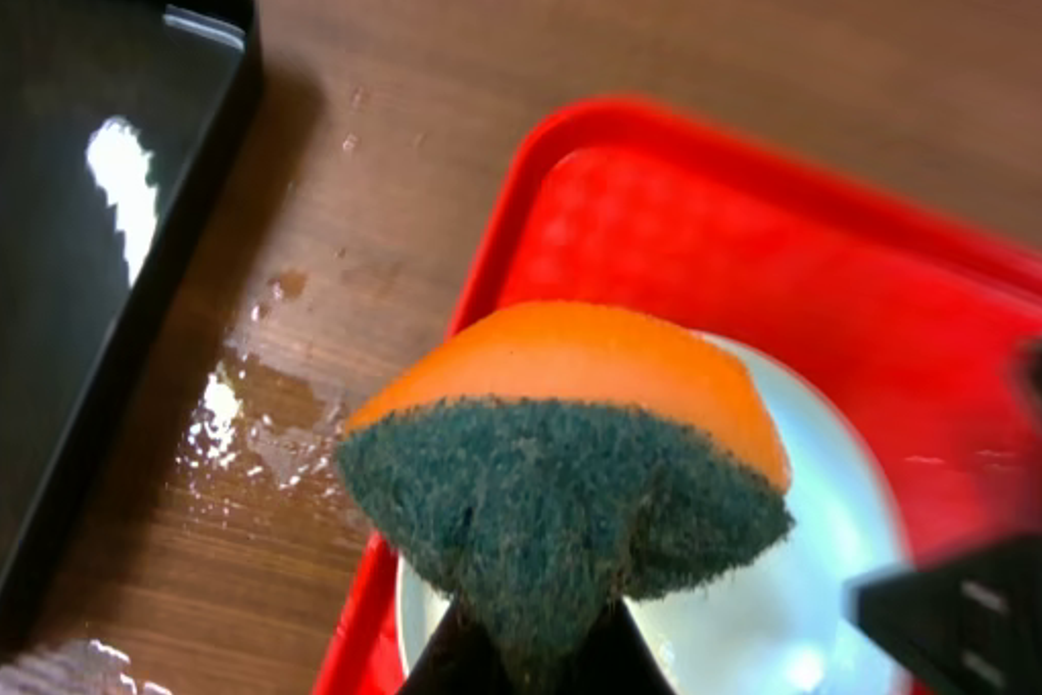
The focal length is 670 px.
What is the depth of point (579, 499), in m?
0.072
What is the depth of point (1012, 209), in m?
0.316
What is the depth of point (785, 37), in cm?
31.8
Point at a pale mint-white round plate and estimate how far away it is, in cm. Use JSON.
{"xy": [767, 657], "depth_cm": 25.3}
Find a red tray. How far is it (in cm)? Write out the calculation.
Location: (656, 219)
Edges: (495, 213), (1040, 430)
Size in the image = √((1040 - 495)² + (430 - 213)²) = 587 px
True size ≈ 25.7 cm
Depth = focal length × true size / size in the image = 670 × 25.7 / 587 = 29.3 cm
